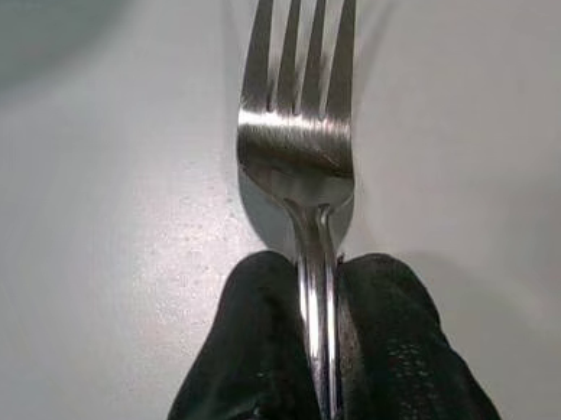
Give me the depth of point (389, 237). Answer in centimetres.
11.8 cm.
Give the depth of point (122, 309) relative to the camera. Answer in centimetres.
9.9 cm.
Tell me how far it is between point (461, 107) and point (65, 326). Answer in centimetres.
9.6 cm.
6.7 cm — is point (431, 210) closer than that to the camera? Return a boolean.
False
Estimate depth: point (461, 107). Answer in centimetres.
13.2 cm.
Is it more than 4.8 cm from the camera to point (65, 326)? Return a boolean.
True
